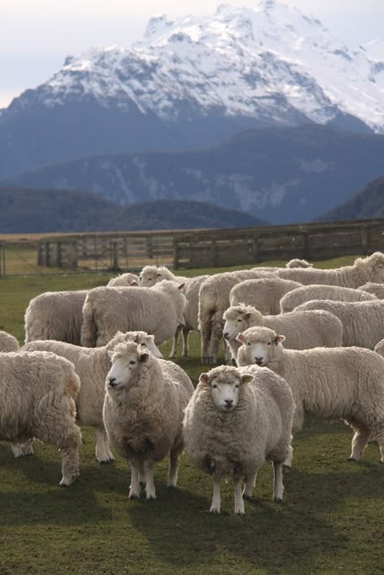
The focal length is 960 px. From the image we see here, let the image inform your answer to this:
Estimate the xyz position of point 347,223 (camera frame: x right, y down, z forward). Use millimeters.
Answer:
(6033, -2489, 37406)

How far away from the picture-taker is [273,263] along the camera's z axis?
33.6 metres

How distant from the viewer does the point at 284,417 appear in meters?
9.50

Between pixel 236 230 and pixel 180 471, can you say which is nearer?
pixel 180 471

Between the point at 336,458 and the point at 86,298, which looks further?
the point at 86,298

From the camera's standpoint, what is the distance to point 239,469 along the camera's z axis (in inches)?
350

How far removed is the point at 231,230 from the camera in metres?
39.8

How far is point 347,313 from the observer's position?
13.6 m

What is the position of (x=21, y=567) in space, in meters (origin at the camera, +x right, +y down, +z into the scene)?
(-1.36, 2.23, 7.66)

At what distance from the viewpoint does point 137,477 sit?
943 centimetres

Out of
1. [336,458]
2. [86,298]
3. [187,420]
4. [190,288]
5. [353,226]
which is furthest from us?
[353,226]

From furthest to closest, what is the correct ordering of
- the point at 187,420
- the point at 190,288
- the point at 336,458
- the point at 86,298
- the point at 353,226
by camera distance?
the point at 353,226 → the point at 190,288 → the point at 86,298 → the point at 336,458 → the point at 187,420

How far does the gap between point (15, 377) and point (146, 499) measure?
183 centimetres

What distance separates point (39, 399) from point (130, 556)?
2405 mm

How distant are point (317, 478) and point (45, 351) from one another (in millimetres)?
3296

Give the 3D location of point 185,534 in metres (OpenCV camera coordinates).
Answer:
(-0.05, 2.15, 8.33)

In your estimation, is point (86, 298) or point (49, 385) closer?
point (49, 385)

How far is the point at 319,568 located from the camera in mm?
7625

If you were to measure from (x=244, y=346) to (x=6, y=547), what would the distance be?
407 centimetres

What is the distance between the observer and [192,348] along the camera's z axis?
750 inches

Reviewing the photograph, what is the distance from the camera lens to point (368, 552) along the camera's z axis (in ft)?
26.1

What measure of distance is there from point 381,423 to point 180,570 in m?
3.73

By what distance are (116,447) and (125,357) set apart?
2.98 feet
